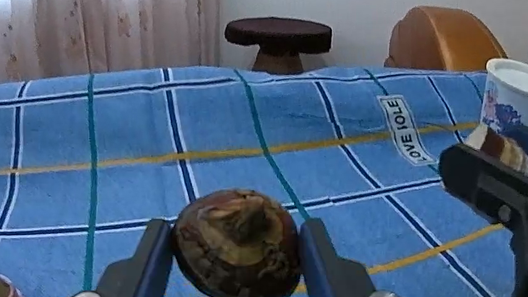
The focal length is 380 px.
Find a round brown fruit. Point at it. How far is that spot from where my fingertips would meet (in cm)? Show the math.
Where the fingertips would meet: at (234, 232), depth: about 13.1 cm
Round brown fruit: at (237, 247), depth: about 10.5 cm
Ahead = object depth - fingertip depth = 10.5 - 13.1 = -2.6 cm
Right of the fingertips: about 0.1 cm
Down from the fingertips: about -0.2 cm
Distance = sqrt(ahead^2 + right^2 + down^2) = sqrt((-2.6)^2 + 0.1^2 + (-0.2)^2) = 2.6 cm
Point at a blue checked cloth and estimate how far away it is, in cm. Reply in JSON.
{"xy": [59, 143], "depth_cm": 32.9}
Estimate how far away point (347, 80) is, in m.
0.40
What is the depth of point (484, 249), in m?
0.23
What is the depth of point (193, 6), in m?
2.17
